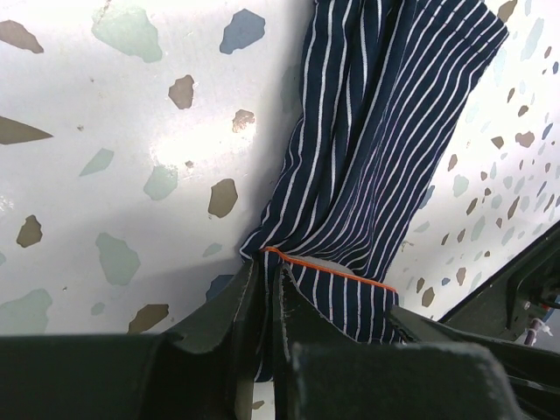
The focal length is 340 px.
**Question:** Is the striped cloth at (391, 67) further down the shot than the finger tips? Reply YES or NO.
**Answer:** NO.

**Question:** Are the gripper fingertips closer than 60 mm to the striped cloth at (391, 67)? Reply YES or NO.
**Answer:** NO.

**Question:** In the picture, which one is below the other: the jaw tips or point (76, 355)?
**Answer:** Point (76, 355).

